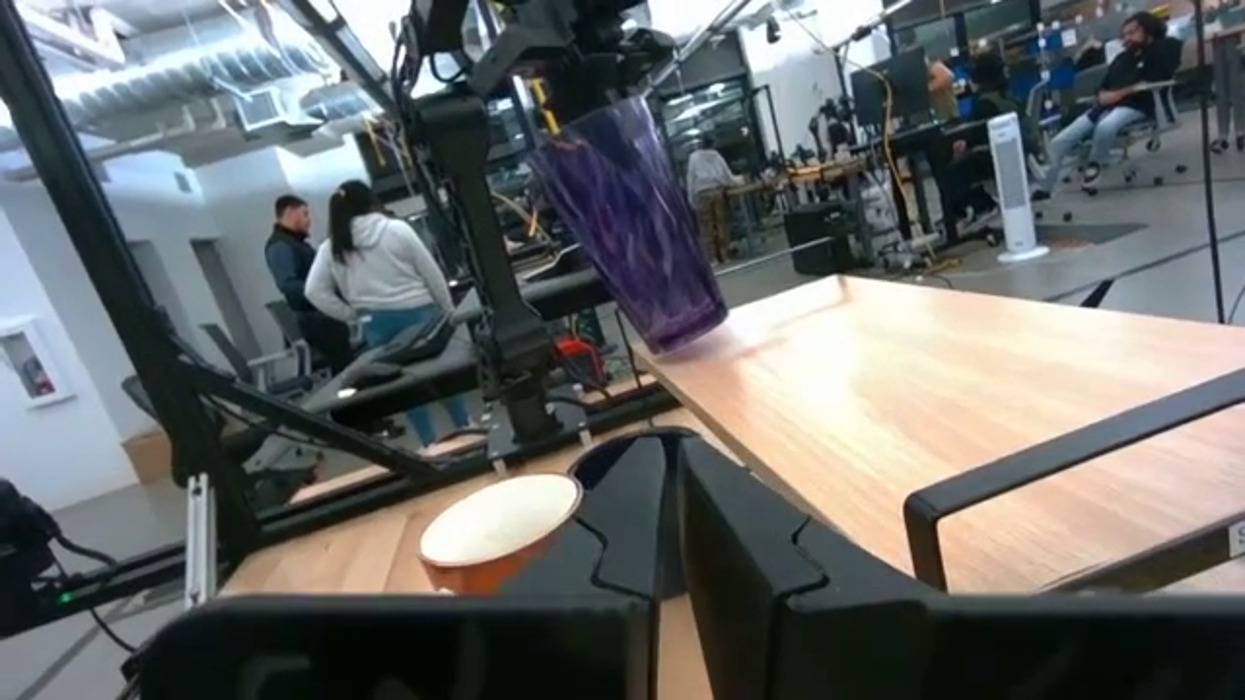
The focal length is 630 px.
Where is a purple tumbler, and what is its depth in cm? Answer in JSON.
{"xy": [615, 195], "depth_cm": 43.2}
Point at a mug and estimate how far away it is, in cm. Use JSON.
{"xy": [491, 533], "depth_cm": 33.9}
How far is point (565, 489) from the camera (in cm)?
36.3
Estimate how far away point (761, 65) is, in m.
4.495
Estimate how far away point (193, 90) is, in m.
3.614
